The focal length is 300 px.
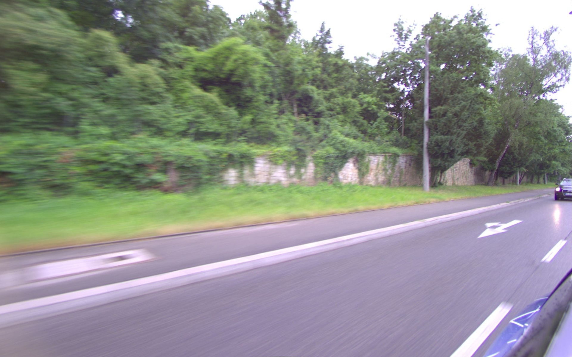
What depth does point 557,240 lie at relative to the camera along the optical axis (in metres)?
7.07

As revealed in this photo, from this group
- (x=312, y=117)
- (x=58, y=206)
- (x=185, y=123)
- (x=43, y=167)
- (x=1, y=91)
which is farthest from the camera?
(x=312, y=117)

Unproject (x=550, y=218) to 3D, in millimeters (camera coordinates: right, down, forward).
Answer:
(9934, 1555, 10954)

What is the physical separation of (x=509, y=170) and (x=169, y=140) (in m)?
38.7

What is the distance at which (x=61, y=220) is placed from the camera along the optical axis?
692 centimetres

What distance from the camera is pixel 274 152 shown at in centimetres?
1498

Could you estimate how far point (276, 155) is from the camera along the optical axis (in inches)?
593

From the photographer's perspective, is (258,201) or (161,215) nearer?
(161,215)

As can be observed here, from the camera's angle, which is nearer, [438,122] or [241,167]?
[241,167]

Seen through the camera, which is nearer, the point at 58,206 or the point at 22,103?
the point at 58,206

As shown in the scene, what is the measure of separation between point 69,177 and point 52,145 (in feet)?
3.48

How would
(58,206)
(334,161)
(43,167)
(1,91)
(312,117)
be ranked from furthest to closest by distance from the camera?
(312,117) → (334,161) → (1,91) → (43,167) → (58,206)

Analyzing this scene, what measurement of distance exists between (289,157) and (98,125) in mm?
8662

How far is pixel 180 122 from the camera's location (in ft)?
42.9

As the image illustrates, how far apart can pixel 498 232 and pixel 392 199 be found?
6.47 metres

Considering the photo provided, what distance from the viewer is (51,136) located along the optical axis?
9804 mm

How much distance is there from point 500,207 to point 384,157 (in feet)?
27.6

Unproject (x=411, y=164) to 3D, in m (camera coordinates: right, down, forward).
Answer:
(10.91, -0.86, 24.86)

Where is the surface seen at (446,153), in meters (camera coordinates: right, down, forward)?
(12.10, -1.56, 21.78)

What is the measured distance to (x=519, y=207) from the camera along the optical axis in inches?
602

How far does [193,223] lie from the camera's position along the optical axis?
7.33 m

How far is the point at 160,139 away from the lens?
12.7 metres

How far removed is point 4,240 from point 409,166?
25.0 m
